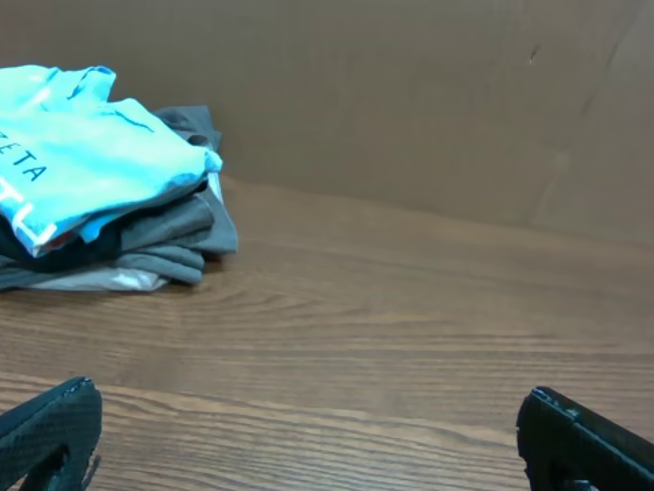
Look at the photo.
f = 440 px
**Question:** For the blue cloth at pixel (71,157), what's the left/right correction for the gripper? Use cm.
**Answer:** Left: 18.0 centimeters.

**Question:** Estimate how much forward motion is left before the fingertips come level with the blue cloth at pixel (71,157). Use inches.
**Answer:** About 9.9 inches.

